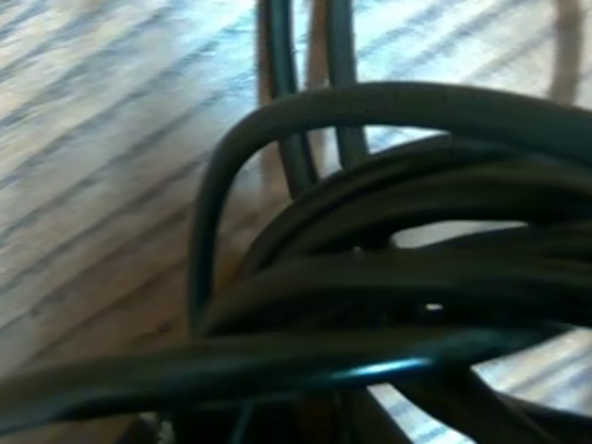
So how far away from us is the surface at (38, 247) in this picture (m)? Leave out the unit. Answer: 0.096
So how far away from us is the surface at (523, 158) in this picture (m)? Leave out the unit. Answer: 0.066
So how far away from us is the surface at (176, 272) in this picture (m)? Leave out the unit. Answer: 0.097
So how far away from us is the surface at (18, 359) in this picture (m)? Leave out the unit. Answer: 0.096
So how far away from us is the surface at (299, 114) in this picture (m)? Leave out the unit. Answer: 0.076
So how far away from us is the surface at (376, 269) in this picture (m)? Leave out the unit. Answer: 0.065
